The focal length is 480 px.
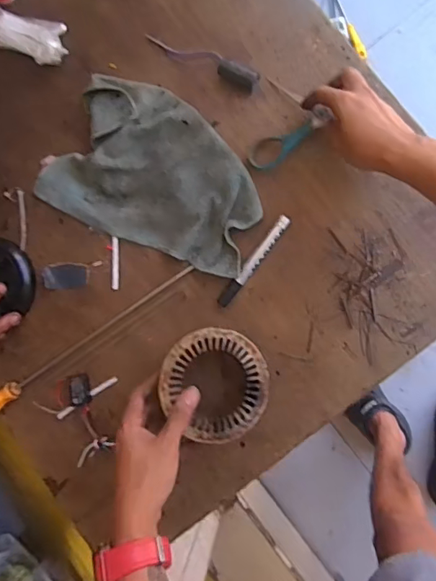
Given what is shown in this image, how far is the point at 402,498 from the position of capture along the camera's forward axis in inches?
34.60

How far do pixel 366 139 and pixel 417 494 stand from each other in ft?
2.35

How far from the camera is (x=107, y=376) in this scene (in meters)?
0.65

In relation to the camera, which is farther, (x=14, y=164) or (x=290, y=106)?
(x=14, y=164)

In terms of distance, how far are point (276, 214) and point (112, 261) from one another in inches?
8.69

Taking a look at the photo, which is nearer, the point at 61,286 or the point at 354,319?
the point at 354,319

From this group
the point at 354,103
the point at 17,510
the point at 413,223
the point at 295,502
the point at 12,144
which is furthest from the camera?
the point at 295,502

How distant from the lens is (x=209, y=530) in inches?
39.66

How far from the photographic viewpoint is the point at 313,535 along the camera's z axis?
4.210 feet

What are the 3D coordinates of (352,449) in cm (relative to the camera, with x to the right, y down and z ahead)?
(33.2, 37.7, 121.1)

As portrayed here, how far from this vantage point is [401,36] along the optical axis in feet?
3.81

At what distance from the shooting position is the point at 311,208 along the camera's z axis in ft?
1.91

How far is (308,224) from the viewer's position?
58.5cm

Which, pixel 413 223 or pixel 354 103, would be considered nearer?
pixel 354 103

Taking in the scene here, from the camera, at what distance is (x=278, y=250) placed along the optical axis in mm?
594

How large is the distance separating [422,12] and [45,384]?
1.25 m

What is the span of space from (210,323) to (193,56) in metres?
0.35

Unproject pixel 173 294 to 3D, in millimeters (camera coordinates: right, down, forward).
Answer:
(-54, 2, 623)

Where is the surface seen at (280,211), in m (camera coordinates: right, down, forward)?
(0.079, -0.101, 0.586)

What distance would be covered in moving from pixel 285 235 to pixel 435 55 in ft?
3.09

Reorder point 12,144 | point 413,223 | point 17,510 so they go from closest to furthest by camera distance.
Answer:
point 413,223 → point 12,144 → point 17,510

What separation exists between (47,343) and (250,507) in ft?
2.33

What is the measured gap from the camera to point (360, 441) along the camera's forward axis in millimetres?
1197
